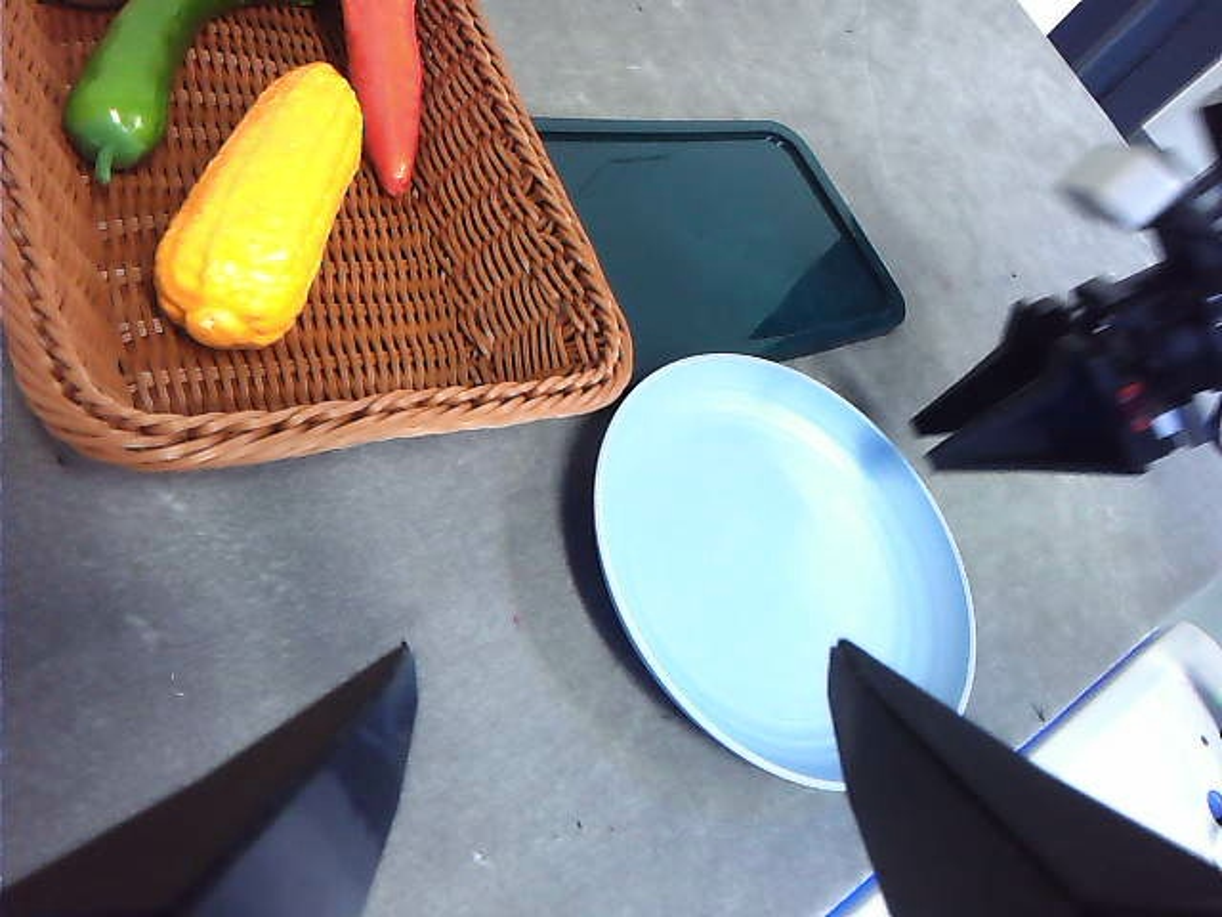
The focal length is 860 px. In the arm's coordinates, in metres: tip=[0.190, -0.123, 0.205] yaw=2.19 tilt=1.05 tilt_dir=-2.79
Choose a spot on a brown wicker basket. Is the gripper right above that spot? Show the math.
Brown wicker basket: pixel (461, 314)
Going straight down, the gripper lands at: (364, 897)
Gap right in the picture ≈ -0.003 m
Gap up in the picture ≈ 0.220 m
Picture right, in the arm's axes = (cos(yaw), sin(yaw)) = (cos(2.19), sin(2.19)) = (-0.580, 0.814)
Picture up, in the arm's axes = (-sin(yaw), cos(yaw)) = (-0.814, -0.580)
Move = gap right × picture right + gap up × picture up = -0.003 × (-0.580, 0.814) + 0.220 × (-0.814, -0.580) = (-0.177, -0.130) m
Goal = tip + move = (0.190, -0.123) + (-0.177, -0.130) = (0.013, -0.253) m
Length of the move = √((-0.177)² + (-0.130)²) = 0.220 m
Lined up (within 0.02 m)? 0.220 ≥ 0.02, so no
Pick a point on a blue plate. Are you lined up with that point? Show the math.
Blue plate: pixel (770, 530)
Going straight down, the gripper lands at: (364, 897)
Gap right in the picture ≈ 0.159 m
Gap up in the picture ≈ 0.167 m
Picture right, in the arm's axes = (cos(yaw), sin(yaw)) = (cos(2.19), sin(2.19)) = (-0.580, 0.814)
Picture up, in the arm's axes = (-sin(yaw), cos(yaw)) = (-0.814, -0.580)
Move = gap right × picture right + gap up × picture up = 0.159 × (-0.580, 0.814) + 0.167 × (-0.814, -0.580) = (-0.228, 0.033) m
Goal = tip + move = (0.190, -0.123) + (-0.228, 0.033) = (-0.038, -0.090) m
Length of the move = √((-0.228)² + 0.033²) = 0.230 m
Lined up (within 0.02 m)? 0.230 ≥ 0.02, so no
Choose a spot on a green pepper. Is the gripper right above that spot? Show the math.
Green pepper: pixel (117, 113)
Going straight down, the gripper lands at: (364, 897)
Gap right in the picture ≈ -0.137 m
Gap up in the picture ≈ 0.227 m
Picture right, in the arm's axes = (cos(yaw), sin(yaw)) = (cos(2.19), sin(2.19)) = (-0.580, 0.814)
Picture up, in the arm's axes = (-sin(yaw), cos(yaw)) = (-0.814, -0.580)
Move = gap right × picture right + gap up × picture up = -0.137 × (-0.580, 0.814) + 0.227 × (-0.814, -0.580) = (-0.105, -0.243) m
Goal = tip + move = (0.190, -0.123) + (-0.105, -0.243) = (0.085, -0.366) m
Length of the move = √((-0.105)² + (-0.243)²) = 0.265 m
Lined up (within 0.02 m)? 0.265 ≥ 0.02, so no
